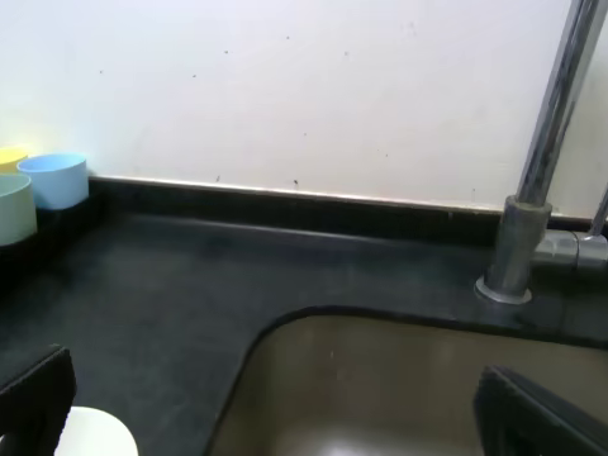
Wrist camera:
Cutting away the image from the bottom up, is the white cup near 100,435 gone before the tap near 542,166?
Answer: yes
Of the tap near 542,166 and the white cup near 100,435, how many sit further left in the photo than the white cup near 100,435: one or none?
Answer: none
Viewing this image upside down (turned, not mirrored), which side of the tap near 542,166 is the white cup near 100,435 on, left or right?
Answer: right
